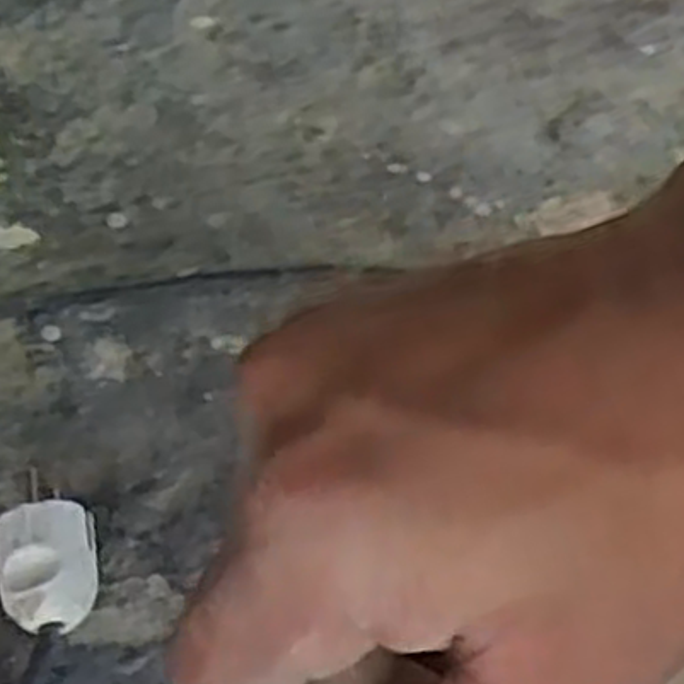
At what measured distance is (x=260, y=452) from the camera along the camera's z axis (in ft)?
0.603

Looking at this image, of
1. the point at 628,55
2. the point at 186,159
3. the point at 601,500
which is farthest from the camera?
the point at 628,55

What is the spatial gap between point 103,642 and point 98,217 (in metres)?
0.226

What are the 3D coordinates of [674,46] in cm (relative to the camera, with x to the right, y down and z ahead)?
(18.5, -16.5, 72.9)

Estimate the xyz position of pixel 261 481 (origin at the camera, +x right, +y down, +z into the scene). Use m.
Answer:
(-0.011, 0.020, 0.178)

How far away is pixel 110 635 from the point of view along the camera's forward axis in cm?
45.1

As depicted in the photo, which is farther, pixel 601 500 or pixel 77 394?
pixel 77 394

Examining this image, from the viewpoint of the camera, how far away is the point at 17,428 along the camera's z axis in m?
0.503

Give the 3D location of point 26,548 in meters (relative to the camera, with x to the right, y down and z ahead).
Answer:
(-0.111, 0.073, 0.433)

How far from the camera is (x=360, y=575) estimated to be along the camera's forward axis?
172 mm

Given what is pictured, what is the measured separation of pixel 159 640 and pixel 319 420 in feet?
0.961

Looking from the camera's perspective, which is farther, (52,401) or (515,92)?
(515,92)

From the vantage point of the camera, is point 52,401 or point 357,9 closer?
point 52,401

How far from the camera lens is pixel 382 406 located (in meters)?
0.181

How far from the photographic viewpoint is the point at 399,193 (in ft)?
2.046

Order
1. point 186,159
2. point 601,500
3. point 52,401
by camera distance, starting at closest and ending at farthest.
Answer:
point 601,500, point 52,401, point 186,159

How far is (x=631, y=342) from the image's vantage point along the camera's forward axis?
0.184 metres

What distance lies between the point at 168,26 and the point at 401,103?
0.469 ft

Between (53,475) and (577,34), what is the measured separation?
41.4 cm

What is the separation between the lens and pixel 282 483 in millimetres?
177

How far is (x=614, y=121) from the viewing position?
672 millimetres

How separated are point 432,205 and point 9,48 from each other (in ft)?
0.835

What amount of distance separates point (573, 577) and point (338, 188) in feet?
1.510
